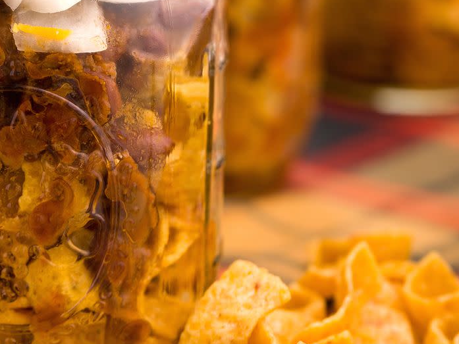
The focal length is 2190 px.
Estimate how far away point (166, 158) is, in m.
0.503
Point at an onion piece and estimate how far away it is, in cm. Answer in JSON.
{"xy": [62, 30], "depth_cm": 47.4}
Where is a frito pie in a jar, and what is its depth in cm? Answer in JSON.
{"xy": [44, 80], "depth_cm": 47.9}
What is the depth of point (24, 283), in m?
0.491
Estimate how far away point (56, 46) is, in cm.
47.6
